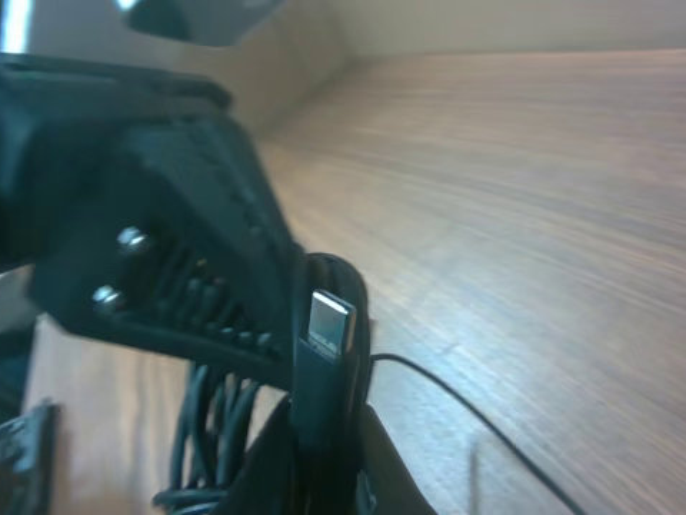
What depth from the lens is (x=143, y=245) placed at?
112mm

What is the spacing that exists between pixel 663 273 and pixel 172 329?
30.2 centimetres

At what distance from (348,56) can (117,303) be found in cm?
96.3

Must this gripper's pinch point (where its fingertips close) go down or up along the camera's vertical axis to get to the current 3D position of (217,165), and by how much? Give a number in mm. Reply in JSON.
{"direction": "up", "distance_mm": 59}

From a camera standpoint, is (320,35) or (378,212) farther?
(320,35)

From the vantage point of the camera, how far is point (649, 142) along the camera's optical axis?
1.255 ft

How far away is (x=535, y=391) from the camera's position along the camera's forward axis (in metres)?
0.282

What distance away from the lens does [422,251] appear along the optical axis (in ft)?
1.393

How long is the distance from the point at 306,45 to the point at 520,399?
84.1 cm

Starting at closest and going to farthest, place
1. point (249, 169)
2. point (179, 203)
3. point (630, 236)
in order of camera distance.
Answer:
point (179, 203) < point (249, 169) < point (630, 236)

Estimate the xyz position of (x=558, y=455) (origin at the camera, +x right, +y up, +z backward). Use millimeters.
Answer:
(115, -106, -251)

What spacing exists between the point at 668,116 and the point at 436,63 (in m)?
0.399

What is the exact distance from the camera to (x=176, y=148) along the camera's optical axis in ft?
0.356

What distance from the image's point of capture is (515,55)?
61.3 centimetres

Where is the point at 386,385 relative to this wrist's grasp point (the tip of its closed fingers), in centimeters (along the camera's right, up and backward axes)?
(3.5, -5.8, -24.2)

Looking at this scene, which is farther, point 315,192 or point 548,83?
point 315,192

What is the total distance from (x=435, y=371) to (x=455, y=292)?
72mm

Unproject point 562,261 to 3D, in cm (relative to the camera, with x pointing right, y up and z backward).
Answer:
(15.9, -0.3, -34.1)

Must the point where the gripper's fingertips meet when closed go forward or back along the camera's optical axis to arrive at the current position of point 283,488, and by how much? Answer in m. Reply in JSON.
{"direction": "back", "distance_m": 0.031}

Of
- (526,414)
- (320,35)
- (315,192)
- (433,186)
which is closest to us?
(526,414)

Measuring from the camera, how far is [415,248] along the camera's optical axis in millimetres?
433

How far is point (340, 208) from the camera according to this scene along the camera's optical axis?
0.552 metres

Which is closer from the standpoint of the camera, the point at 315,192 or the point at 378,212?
the point at 378,212

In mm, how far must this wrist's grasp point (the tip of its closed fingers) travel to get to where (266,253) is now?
45

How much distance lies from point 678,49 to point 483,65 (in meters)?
0.236

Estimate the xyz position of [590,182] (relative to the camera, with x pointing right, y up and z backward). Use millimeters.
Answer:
(202, 61, -383)

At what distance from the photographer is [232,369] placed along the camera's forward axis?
0.414ft
